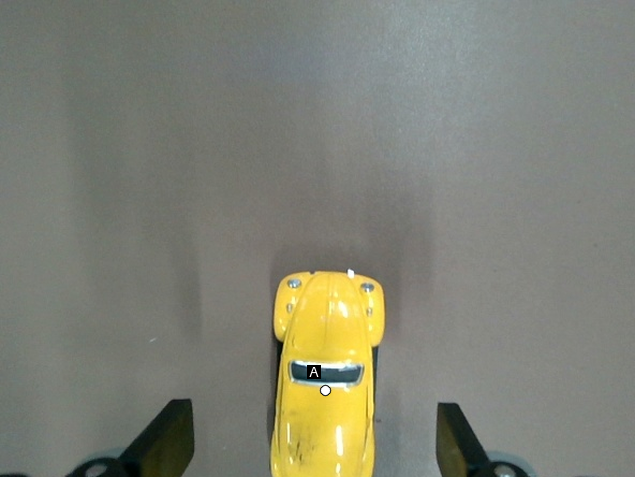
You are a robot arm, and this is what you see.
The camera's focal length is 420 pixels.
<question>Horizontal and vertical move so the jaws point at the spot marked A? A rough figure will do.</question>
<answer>0 centimetres to the right; 1 centimetre up.</answer>
